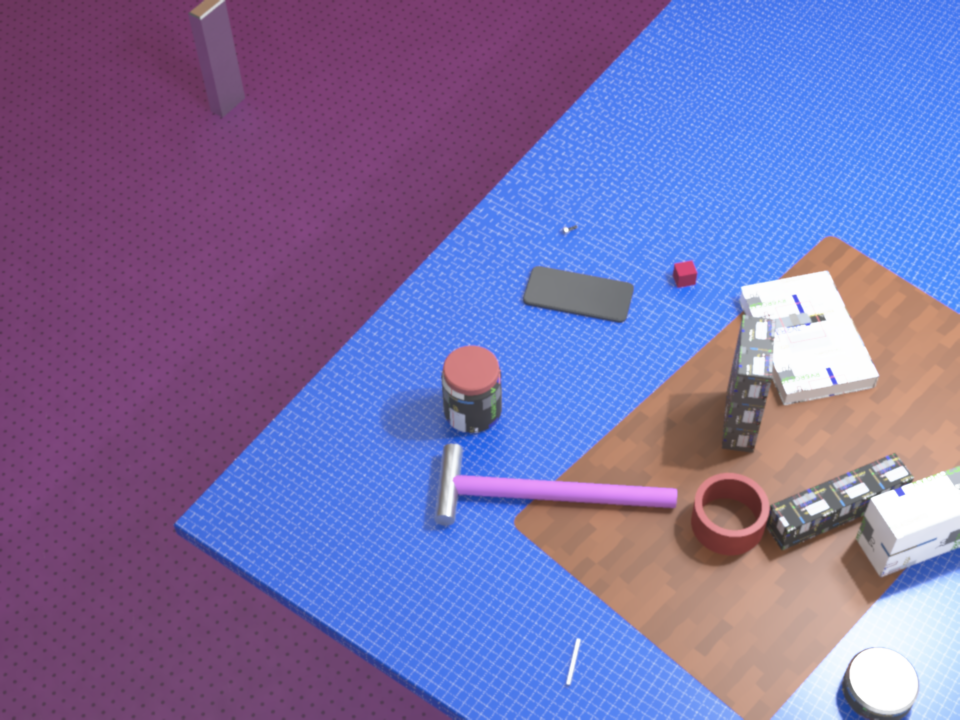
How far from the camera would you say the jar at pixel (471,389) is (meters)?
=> 1.82
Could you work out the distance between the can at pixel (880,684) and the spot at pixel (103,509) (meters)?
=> 1.79
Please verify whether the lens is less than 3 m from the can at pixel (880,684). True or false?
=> true
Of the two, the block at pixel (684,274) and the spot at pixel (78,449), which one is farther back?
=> spot at pixel (78,449)
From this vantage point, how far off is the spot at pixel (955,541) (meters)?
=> 1.76
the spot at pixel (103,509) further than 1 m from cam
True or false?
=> true
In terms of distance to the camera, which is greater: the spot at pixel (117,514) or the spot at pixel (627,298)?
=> spot at pixel (117,514)
